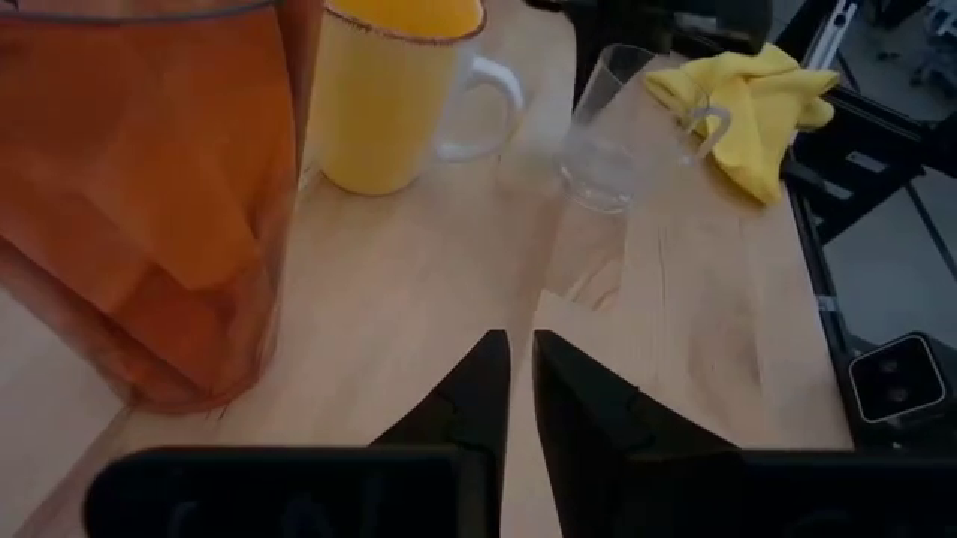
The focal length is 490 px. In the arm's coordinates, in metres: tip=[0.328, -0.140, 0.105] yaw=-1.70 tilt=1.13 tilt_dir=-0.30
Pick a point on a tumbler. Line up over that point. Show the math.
Tumbler: at (142, 196)
Spot straight below the gripper: (412, 506)
Gap right in the image ≈ -0.082 m
Gap up in the image ≈ 0.013 m
Image right, in the arm's axes = (cos(yaw), sin(yaw)) = (cos(-1.70), sin(-1.70)) = (-0.129, -0.992)
Image up, in the arm's axes = (-sin(yaw), cos(yaw)) = (0.992, -0.129)
Move = gap right * image right + gap up * image up = -0.082 * (-0.129, -0.992) + 0.013 * (0.992, -0.129) = (0.023, 0.080) m
Goal = tip + move = (0.328, -0.140) + (0.023, 0.080) = (0.351, -0.060) m
Distance to move = sqrt(0.023^2 + 0.080^2) = 0.083 m
Lined up to begin with (within 0.02 m)? 0.083 >= 0.02, so no
